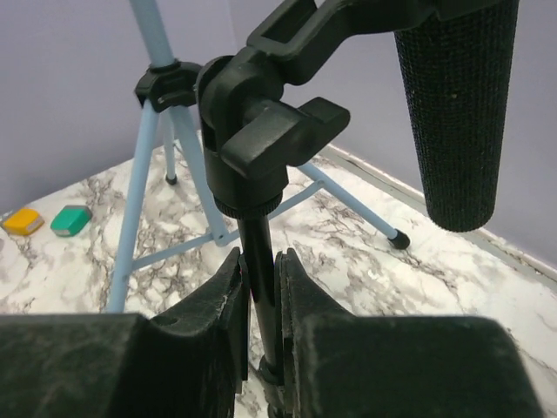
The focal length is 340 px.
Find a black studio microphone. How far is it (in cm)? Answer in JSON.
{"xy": [455, 60], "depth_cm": 10.9}
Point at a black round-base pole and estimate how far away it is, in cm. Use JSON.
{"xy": [258, 256], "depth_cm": 11.4}
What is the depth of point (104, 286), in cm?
44.5
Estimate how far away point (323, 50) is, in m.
0.081
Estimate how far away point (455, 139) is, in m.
0.142
